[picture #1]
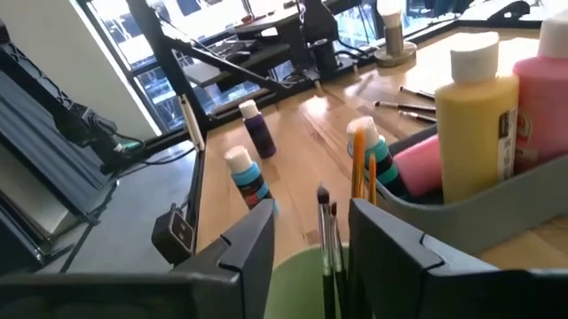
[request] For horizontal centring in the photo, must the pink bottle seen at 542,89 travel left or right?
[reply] left
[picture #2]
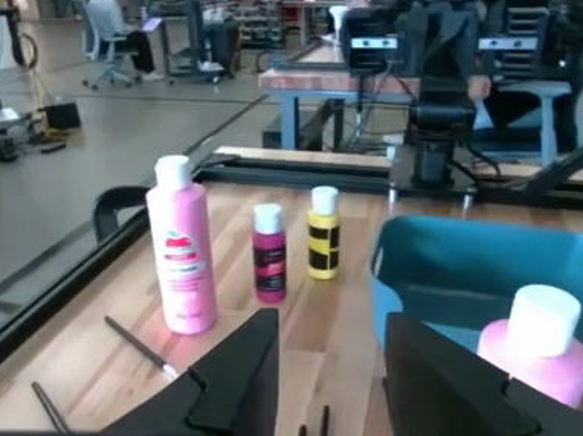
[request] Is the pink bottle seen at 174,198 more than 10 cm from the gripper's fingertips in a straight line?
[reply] Yes
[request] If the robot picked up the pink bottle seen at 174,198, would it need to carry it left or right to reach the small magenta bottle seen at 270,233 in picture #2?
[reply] right
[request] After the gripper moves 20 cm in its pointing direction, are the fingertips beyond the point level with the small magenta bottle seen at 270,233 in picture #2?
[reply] No
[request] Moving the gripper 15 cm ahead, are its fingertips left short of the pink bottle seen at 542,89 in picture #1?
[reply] No
